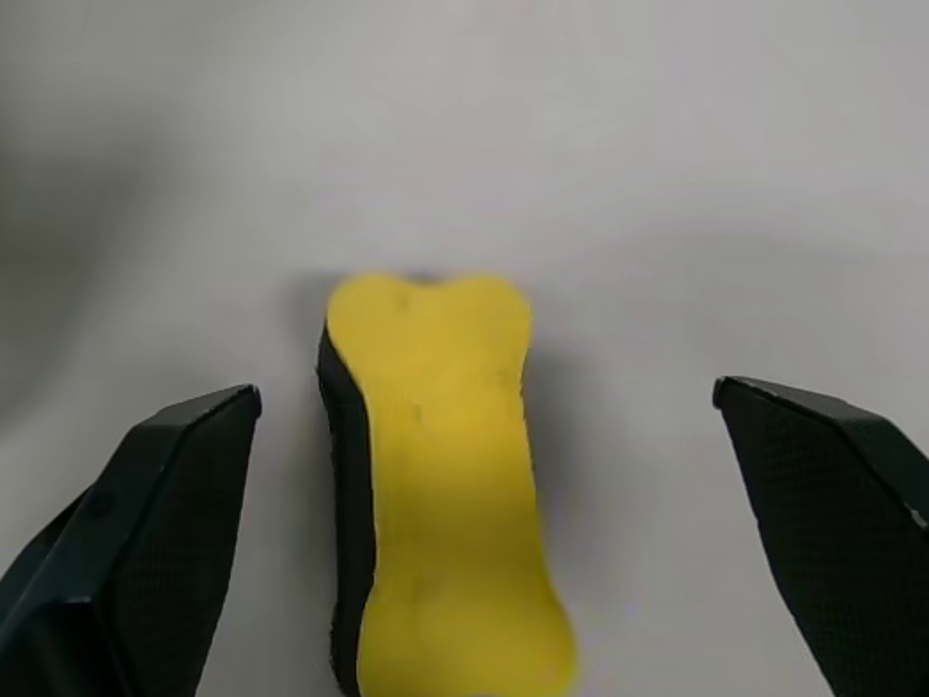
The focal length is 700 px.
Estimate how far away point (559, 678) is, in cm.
10.1
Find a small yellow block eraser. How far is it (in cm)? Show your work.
Position in the image: (440, 486)
Edges: (336, 506), (535, 480)
Size in pixels = √((535 − 336)² + (506 − 480)²) = 201 px
Actual size ≈ 3.1 cm
Distance = focal length × actual size / size in pixels = 700 × 3.1 / 201 = 10.8 cm
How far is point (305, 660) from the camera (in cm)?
10.9
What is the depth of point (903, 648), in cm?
6.5
